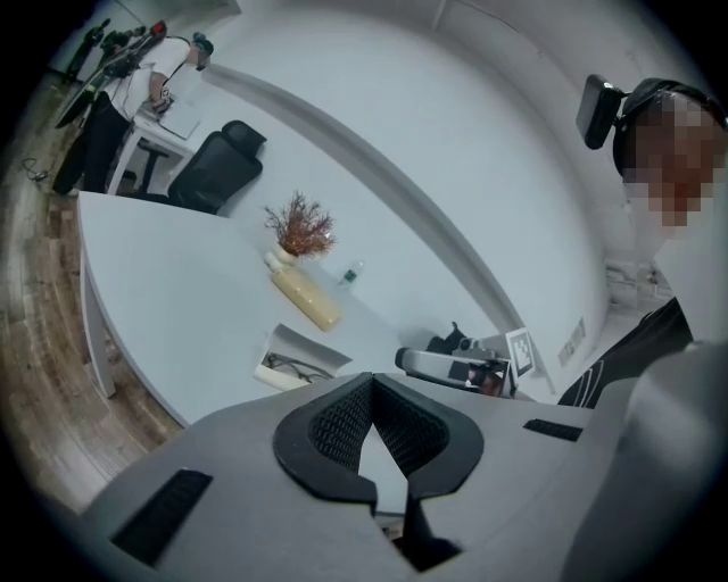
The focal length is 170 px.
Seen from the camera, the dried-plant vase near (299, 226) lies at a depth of 0.479 m.
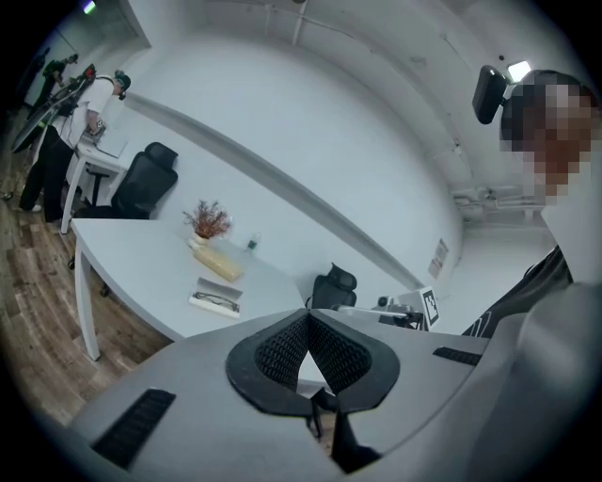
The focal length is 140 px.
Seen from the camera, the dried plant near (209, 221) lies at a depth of 0.617 m.
